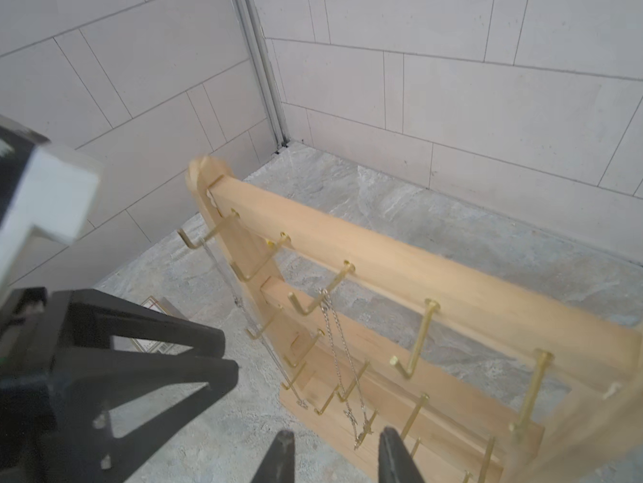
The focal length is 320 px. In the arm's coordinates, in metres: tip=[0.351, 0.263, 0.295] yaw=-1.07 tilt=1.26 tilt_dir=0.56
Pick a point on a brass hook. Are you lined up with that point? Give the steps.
Brass hook: at (430, 303)
Going straight down, the gripper lands: below the image
Error right in the image ≈ 0.037 m
Error up in the image ≈ 0.046 m
Image right, in the arm's axes = (cos(yaw), sin(yaw)) = (cos(-1.07), sin(-1.07)) = (0.480, -0.877)
Image up, in the arm's axes = (-sin(yaw), cos(yaw)) = (0.877, 0.480)
Move = error right · image right + error up · image up = 0.037 · (0.480, -0.877) + 0.046 · (0.877, 0.480) = (0.058, -0.010) m
New position = tip + move = (0.351, 0.263) + (0.058, -0.010) = (0.409, 0.253) m
Length of the move = √(0.058² + (-0.010)²) = 0.059 m
Lined up (within 0.02 m)? 0.059 ≥ 0.02, so no
